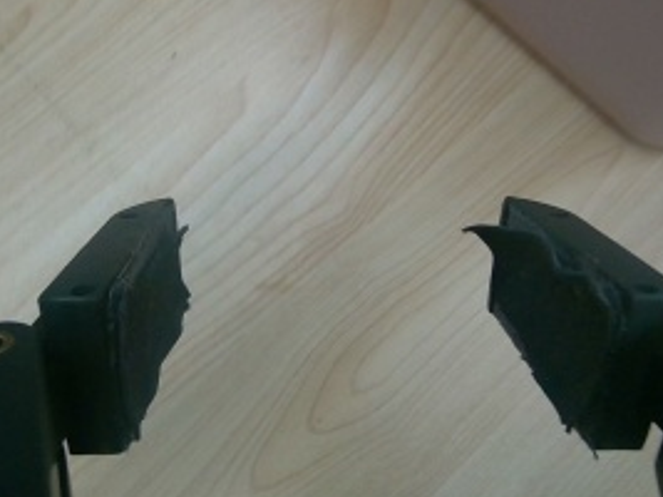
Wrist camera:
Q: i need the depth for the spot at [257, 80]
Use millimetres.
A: Looks like 236 mm.
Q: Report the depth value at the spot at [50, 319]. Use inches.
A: Depth: 3 in.
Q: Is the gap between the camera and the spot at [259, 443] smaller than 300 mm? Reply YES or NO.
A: YES
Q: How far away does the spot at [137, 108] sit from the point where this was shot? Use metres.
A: Roughly 0.23 m from the viewpoint.
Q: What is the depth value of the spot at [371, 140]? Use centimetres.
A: About 23 cm.
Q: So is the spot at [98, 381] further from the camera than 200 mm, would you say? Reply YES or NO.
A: NO
